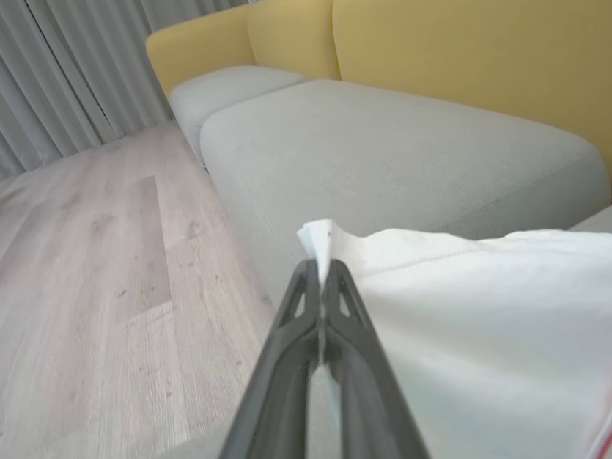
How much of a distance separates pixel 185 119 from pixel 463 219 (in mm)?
1476

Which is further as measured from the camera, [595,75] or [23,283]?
[23,283]

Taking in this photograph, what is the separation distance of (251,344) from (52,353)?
58.2 centimetres

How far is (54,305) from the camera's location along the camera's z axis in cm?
115.7

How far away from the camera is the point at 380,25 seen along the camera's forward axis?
1.07 m

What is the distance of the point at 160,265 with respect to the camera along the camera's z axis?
3.945 feet

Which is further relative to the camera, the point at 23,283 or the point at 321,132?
the point at 23,283

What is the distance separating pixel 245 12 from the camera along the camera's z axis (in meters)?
2.29

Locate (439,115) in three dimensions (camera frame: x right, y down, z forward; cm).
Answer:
(27.4, -23.4, 72.9)

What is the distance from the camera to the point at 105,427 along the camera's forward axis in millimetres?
727

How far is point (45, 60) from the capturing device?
2.69 meters

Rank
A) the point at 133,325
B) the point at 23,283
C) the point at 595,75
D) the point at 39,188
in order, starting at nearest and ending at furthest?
the point at 595,75 → the point at 133,325 → the point at 23,283 → the point at 39,188

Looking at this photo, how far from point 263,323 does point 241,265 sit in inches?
10.86

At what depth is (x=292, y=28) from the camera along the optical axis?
1620 millimetres

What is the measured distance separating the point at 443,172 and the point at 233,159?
0.52 metres

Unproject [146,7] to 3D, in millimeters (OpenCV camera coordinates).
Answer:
(-1233, -1715, 2810)

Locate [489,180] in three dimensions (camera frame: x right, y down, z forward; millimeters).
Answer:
(268, -72, 511)

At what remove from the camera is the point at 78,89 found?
112.12 inches

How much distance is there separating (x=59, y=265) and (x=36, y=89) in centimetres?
211.4

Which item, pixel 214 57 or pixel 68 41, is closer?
pixel 214 57

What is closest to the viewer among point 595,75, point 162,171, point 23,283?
point 595,75

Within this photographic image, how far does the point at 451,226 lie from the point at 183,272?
0.90 m

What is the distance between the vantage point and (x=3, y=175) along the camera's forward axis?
9.371 feet
